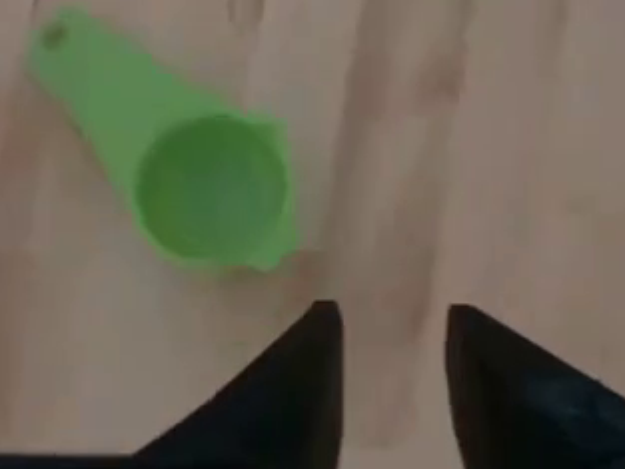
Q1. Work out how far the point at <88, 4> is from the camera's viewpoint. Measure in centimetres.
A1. Roughly 27.4 cm.

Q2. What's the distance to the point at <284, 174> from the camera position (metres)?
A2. Depth: 0.253 m.

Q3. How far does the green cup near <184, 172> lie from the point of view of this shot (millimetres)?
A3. Depth: 255 mm.

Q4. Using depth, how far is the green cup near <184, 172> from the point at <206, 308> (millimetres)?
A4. Estimated: 58 mm.

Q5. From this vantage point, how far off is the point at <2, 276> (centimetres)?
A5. Approximately 26.6 cm.

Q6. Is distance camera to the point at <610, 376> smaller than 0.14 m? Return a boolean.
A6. false

